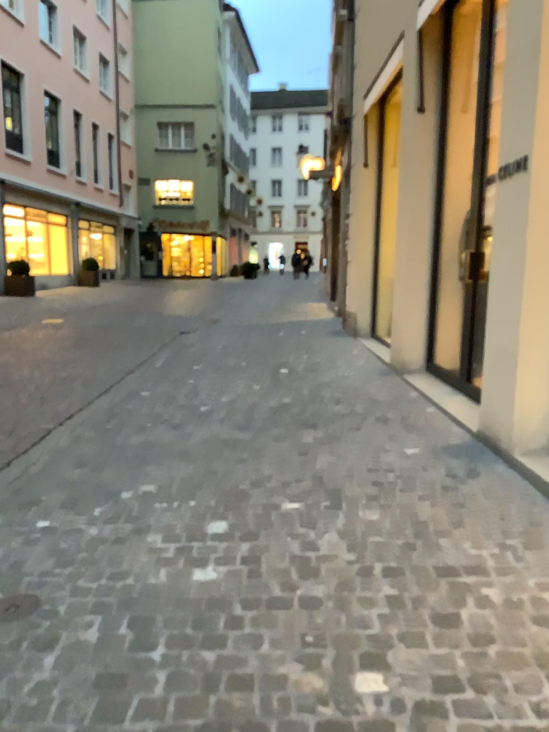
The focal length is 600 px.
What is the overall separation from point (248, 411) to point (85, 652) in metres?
3.06

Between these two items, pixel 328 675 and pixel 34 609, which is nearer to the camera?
pixel 328 675

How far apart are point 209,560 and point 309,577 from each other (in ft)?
1.41

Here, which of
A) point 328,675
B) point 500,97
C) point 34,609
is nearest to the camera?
point 328,675

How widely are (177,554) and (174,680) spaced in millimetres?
778

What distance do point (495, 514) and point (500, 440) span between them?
0.83 metres

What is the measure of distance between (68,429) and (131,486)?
138cm

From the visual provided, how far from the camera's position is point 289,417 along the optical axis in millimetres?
4695

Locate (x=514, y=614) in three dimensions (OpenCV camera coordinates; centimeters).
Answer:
(83, 89, 206)

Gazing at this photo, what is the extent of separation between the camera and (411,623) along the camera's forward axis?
2012 millimetres

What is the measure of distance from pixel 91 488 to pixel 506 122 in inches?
122

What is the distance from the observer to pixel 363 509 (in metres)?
2.95

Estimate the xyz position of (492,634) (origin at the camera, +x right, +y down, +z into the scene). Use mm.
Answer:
(713, 904, 1953)

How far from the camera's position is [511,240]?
11.5 feet

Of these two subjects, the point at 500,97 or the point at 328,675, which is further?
the point at 500,97

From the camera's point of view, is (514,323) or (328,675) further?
(514,323)

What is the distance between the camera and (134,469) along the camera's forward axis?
3.60 metres

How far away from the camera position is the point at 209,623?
2.02 meters

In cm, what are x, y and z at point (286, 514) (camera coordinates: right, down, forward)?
(6, 76, 291)

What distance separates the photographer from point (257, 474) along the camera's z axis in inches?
137

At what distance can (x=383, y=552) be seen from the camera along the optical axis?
8.24 ft

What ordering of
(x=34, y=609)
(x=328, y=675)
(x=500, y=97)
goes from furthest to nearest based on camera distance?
(x=500, y=97) → (x=34, y=609) → (x=328, y=675)

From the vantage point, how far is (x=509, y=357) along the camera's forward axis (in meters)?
3.53
